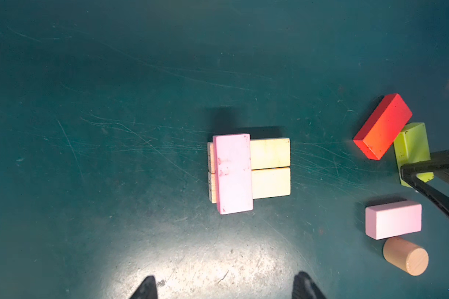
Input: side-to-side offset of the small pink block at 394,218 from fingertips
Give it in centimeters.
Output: right 18.1
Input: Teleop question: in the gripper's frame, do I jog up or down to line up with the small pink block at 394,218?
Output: down
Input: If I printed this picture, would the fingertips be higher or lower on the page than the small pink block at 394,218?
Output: lower
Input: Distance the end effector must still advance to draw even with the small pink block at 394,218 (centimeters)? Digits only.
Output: 13.4
